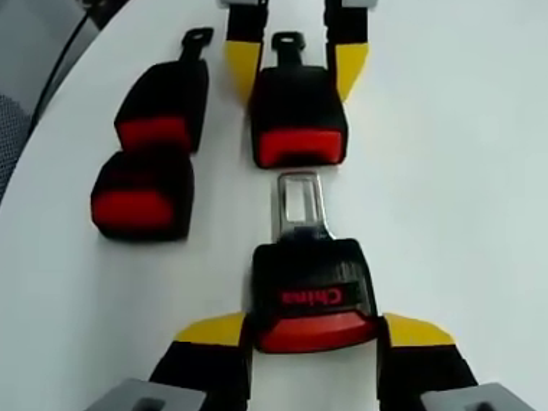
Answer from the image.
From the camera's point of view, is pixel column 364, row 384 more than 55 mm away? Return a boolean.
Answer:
true
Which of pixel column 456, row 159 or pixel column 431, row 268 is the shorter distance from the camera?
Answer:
Of the two, pixel column 456, row 159 and pixel column 431, row 268, the one nearest the camera is pixel column 431, row 268.
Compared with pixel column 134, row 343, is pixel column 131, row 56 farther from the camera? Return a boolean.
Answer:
true
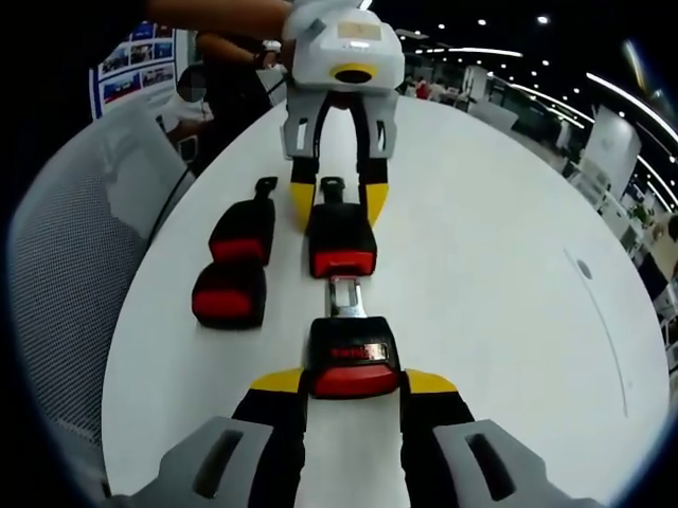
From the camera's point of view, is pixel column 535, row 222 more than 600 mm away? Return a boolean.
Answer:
false
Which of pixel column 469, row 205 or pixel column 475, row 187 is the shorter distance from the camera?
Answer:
Of the two, pixel column 469, row 205 and pixel column 475, row 187, the one nearest the camera is pixel column 469, row 205.
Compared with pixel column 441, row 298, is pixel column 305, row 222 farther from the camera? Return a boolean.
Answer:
true
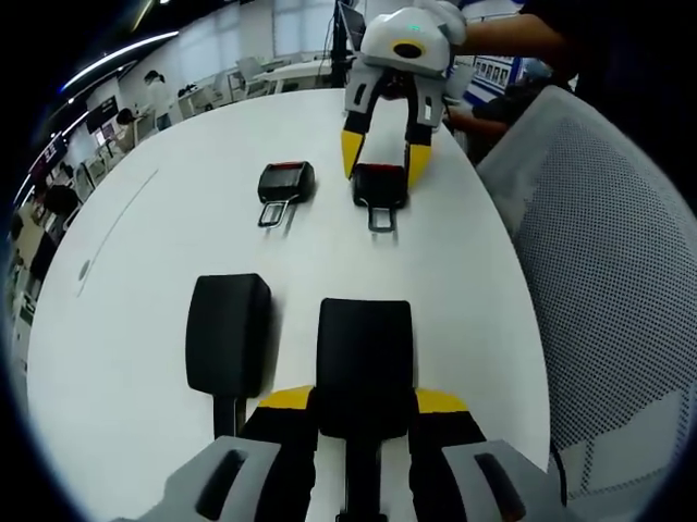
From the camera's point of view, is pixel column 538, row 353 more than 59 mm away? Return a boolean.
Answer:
true
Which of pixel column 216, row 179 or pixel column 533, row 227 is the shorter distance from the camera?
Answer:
Of the two, pixel column 216, row 179 and pixel column 533, row 227, the one nearest the camera is pixel column 533, row 227.
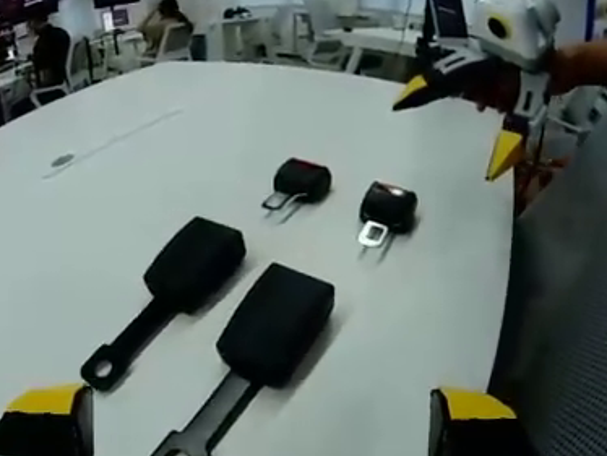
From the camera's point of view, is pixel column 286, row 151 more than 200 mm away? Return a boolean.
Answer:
true
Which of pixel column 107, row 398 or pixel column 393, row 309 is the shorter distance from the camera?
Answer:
Of the two, pixel column 107, row 398 and pixel column 393, row 309, the one nearest the camera is pixel column 107, row 398.
